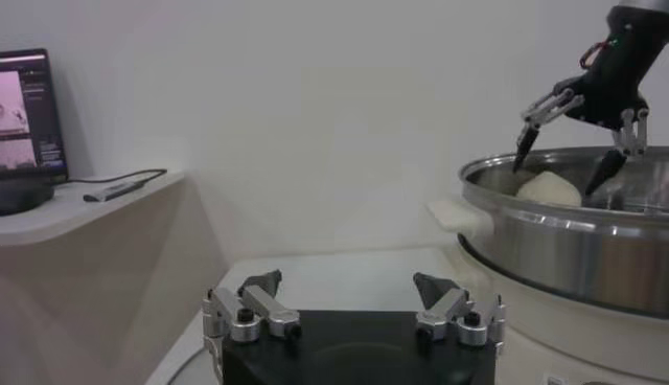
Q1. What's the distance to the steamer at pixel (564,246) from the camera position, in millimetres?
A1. 259 millimetres

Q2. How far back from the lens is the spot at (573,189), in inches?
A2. 17 inches

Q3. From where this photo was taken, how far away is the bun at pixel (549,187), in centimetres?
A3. 42 centimetres

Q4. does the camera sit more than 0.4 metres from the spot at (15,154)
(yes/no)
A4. yes

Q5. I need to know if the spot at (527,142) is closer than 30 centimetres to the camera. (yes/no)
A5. no

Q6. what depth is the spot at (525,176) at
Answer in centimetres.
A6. 46 centimetres

